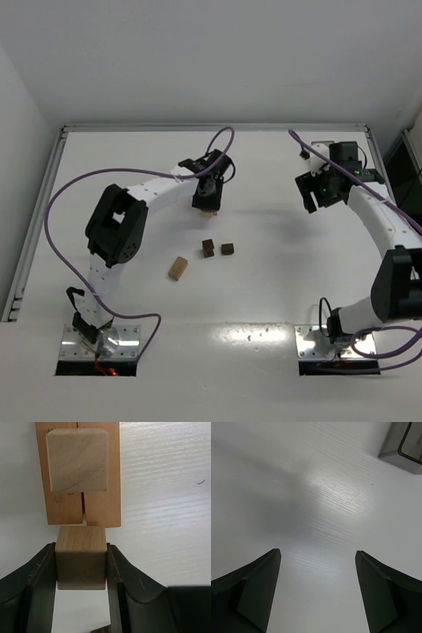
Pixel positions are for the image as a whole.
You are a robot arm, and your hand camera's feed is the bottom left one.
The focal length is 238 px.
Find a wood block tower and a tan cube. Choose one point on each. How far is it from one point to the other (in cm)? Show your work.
Wood block tower: pixel (78, 461), depth ~ 11.8 cm
Tan cube: pixel (80, 567), depth ~ 13.8 cm
Gap in the image plane ~ 5.7 cm
Depth gap = 13.8 - 11.8 = 2.0 cm
Distance = sqrt(gap in the image plane**2 + depth gap**2) = sqrt(5.7**2 + 2.0**2) = 6.0 cm
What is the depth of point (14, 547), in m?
0.189
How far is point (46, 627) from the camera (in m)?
0.109
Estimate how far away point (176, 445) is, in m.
0.158
